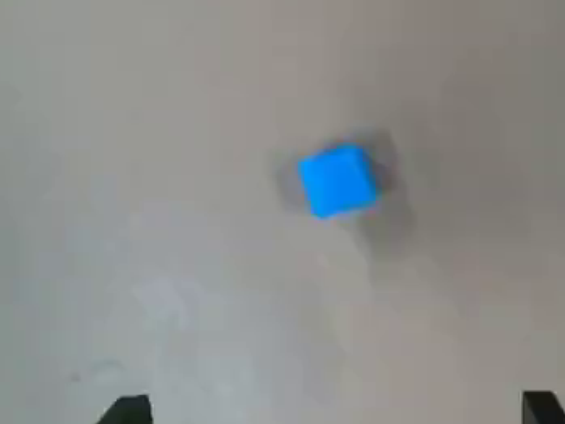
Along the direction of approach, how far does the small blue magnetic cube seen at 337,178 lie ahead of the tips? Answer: 0.055 m
